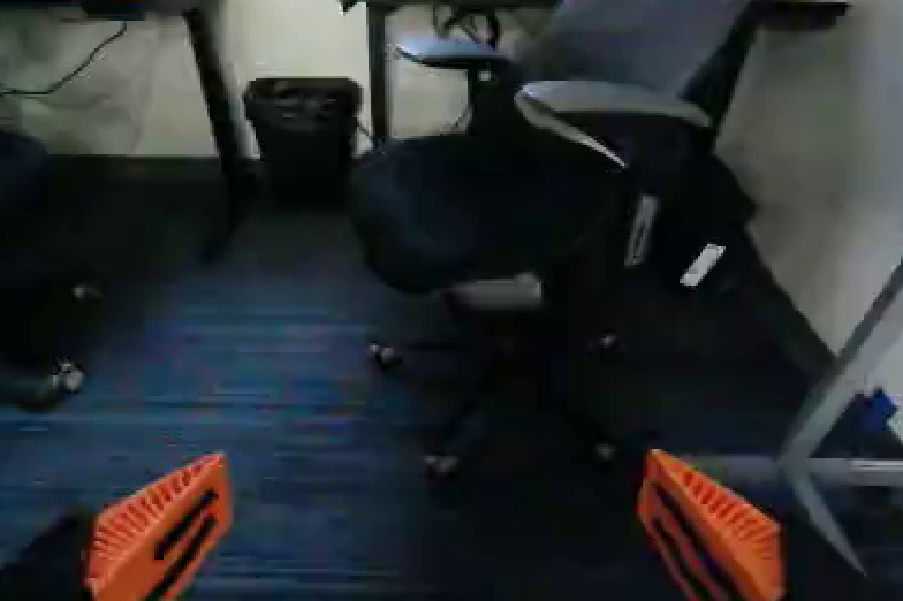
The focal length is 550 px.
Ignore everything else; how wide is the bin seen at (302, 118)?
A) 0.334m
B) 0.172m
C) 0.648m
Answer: A
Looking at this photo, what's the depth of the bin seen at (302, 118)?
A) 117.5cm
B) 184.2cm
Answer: B
